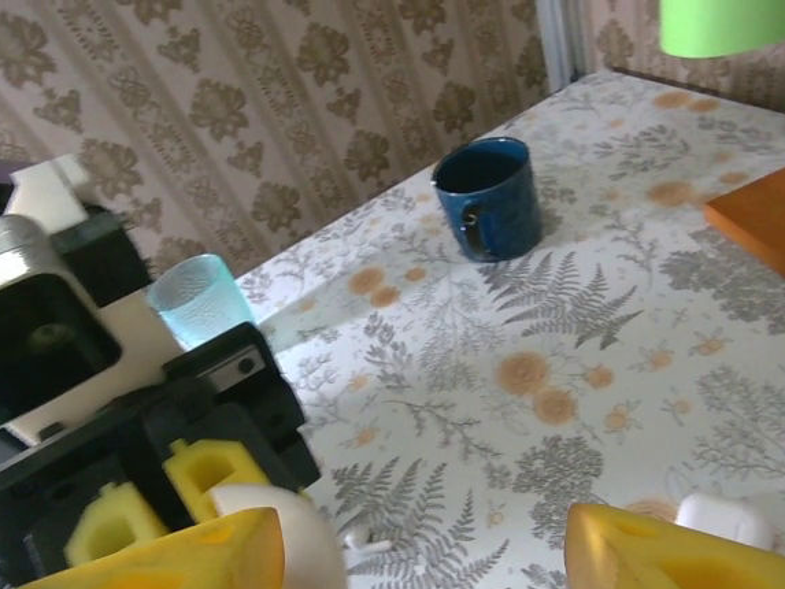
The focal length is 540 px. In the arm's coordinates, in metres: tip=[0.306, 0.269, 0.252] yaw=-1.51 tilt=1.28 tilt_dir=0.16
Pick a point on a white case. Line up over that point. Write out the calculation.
White case: pixel (722, 521)
Where the gripper would land: below the picture
Gap right in the picture ≈ 0.099 m
Gap up in the picture ≈ 0.089 m
Picture right, in the arm's axes = (cos(yaw), sin(yaw)) = (cos(-1.51), sin(-1.51)) = (0.061, -0.998)
Picture up, in the arm's axes = (-sin(yaw), cos(yaw)) = (0.998, 0.061)
Move = gap right · picture right + gap up · picture up = 0.099 · (0.061, -0.998) + 0.089 · (0.998, 0.061) = (0.095, -0.093) m
Target = tip + move = (0.306, 0.269) + (0.095, -0.093) = (0.401, 0.176) m
Length of the move = √(0.095² + (-0.093)²) = 0.133 m
Lined up before the move (within 0.02 m)? 0.133 ≥ 0.02, so no
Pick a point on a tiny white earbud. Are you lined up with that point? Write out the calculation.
Tiny white earbud: pixel (362, 544)
Where the gripper would land: below the picture
Gap right in the picture ≈ -0.114 m
Gap up in the picture ≈ 0.119 m
Picture right, in the arm's axes = (cos(yaw), sin(yaw)) = (cos(-1.51), sin(-1.51)) = (0.061, -0.998)
Picture up, in the arm's axes = (-sin(yaw), cos(yaw)) = (0.998, 0.061)
Move = gap right · picture right + gap up · picture up = -0.114 · (0.061, -0.998) + 0.119 · (0.998, 0.061) = (0.112, 0.121) m
Target = tip + move = (0.306, 0.269) + (0.112, 0.121) = (0.418, 0.390) m
Length of the move = √(0.112² + 0.121²) = 0.165 m
Lined up (within 0.02 m)? 0.165 ≥ 0.02, so no
